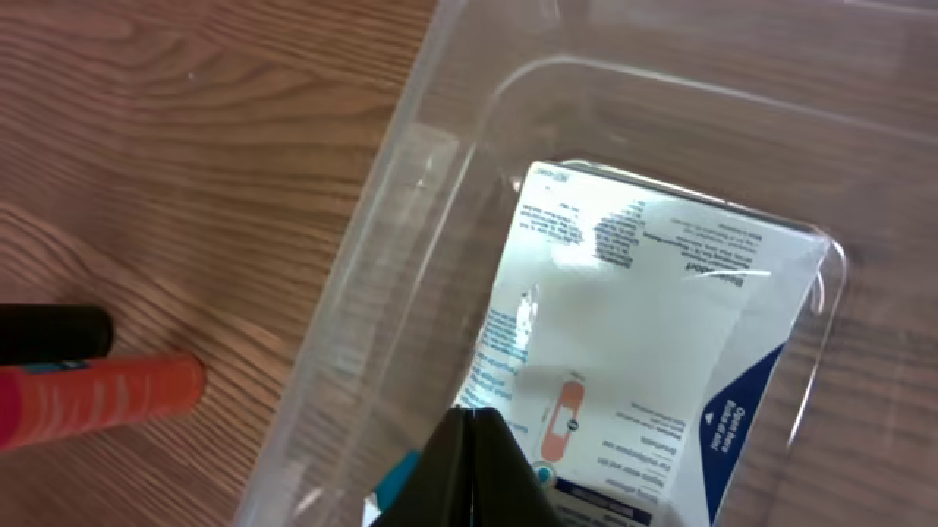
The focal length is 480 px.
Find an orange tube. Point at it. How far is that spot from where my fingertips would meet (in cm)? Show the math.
Where the fingertips would meet: at (463, 436), depth ≈ 9.5 cm
Orange tube: at (74, 397), depth ≈ 16.7 cm
Ahead = object depth − fingertip depth = 16.7 − 9.5 = 7.2 cm
Right of the fingertips ≈ -13.9 cm
Down from the fingertips ≈ 1.3 cm
Total distance = √(ahead² + right² + down²) = √(7.2² + (-13.9)² + 1.3²) = 15.7 cm
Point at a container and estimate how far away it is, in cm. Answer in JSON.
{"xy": [754, 101], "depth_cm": 17.0}
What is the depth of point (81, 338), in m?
0.227
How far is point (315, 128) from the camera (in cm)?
22.0
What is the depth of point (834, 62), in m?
0.164
